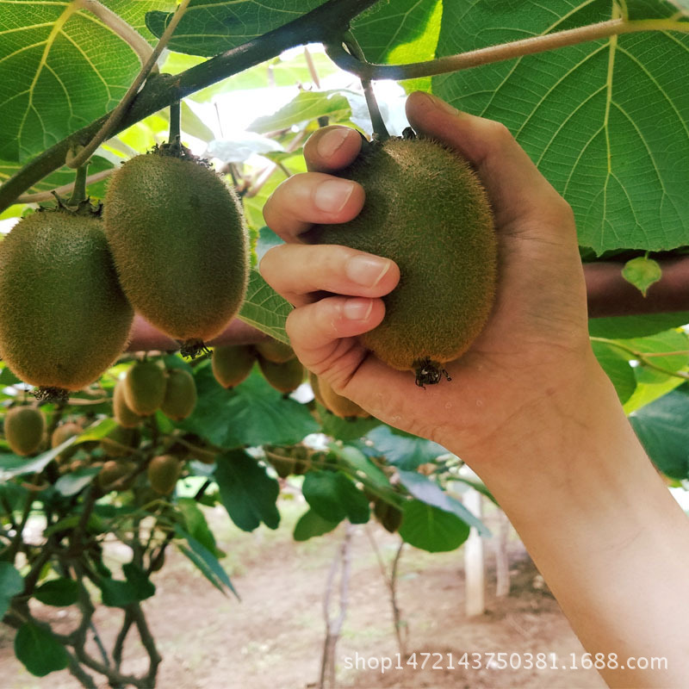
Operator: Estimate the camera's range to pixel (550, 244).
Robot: Its depth is about 14.9 in.
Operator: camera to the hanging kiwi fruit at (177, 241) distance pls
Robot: Close to 13.3 in.
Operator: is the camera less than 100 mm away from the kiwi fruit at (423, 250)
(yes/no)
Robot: No
